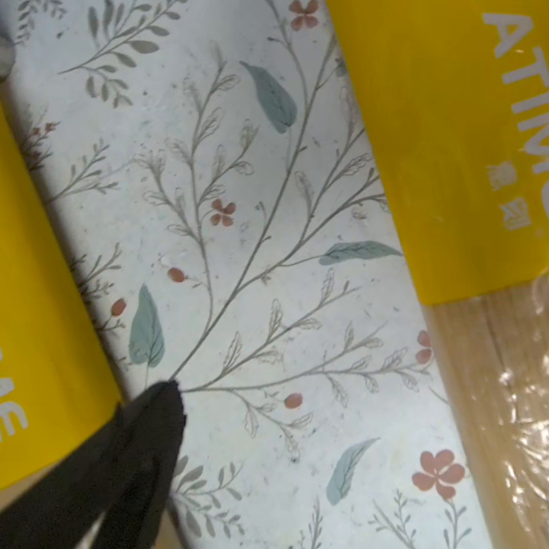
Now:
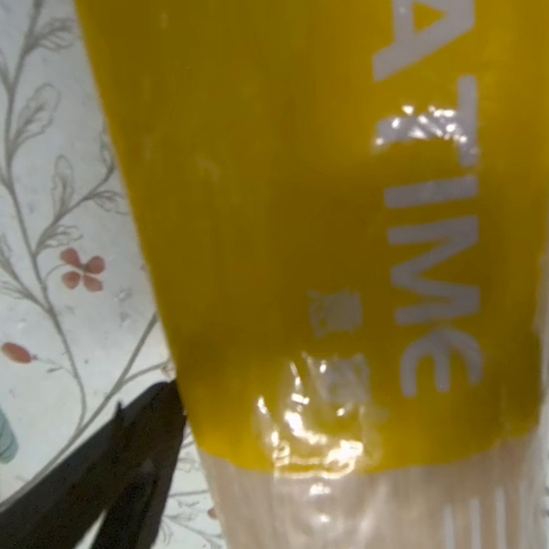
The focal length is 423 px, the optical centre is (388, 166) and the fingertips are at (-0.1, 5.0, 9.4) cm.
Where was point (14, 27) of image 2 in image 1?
[207, 82]
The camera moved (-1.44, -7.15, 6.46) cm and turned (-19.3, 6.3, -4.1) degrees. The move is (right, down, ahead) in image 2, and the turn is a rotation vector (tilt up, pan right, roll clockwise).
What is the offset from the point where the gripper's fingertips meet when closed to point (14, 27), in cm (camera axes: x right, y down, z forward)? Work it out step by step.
Same point in image 1: (207, 82)
Lens distortion: small
With the camera's turn undone = (207, 82) rotated by (19.3, -6.3, 4.1) degrees = (130, -113)
Shift in y = -113 − 27 = -140 px
Pixels from centre = -113 − 166 = -279 px
Depth = (focal length × move down − pixels from centre × move ahead) ÷ shift = (423 × (-7.15) − (-279) × 6.46) ÷ (-140) = (-3024.45 − (-1802.34)) ÷ (-140) = -1222.11 ÷ (-140) = 8.7 cm
Right of the camera ≈ -7.7 cm
Down from the camera ≈ -2.7 cm
Offset = (right, down, depth) − fingertips = (-7.7, -2.7, 8.7) − (-0.1, 5.0, 9.4) = (-7.6, -7.7, -0.7) cm
Between the fingers? no
